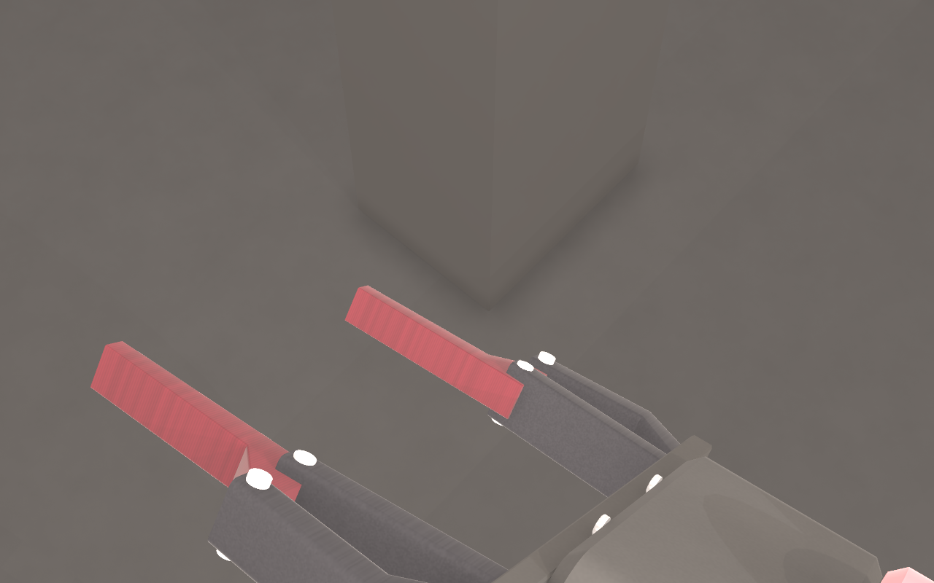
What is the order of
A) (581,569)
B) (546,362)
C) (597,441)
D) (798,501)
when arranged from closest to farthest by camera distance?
(581,569) → (597,441) → (546,362) → (798,501)

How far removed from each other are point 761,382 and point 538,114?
41.6cm

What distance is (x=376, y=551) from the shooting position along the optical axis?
256 mm

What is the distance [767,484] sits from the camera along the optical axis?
4.725 ft

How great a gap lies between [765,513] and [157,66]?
1496mm

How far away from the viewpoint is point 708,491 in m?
0.305

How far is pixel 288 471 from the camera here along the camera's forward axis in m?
0.259

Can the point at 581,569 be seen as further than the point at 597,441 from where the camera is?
No

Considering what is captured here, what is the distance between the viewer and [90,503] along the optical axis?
143.0 centimetres

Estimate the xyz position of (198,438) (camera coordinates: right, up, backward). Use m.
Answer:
(-0.052, -0.028, -0.270)

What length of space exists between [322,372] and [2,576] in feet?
1.256

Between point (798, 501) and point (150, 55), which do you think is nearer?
point (798, 501)

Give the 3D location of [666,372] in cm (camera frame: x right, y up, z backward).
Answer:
(21.5, -8.8, -150.1)

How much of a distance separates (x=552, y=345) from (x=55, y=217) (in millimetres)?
588

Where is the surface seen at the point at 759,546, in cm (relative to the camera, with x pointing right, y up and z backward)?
(6.1, -5.3, -28.9)

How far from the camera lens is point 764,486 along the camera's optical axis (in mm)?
1439

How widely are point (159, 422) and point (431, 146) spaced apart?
1084mm

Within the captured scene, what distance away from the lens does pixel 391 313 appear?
1.201 ft

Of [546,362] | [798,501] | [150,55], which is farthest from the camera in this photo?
[150,55]

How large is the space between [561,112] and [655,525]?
107.8cm

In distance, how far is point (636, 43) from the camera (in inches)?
54.14

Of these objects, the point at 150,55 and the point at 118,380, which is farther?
the point at 150,55

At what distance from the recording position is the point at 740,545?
0.935ft
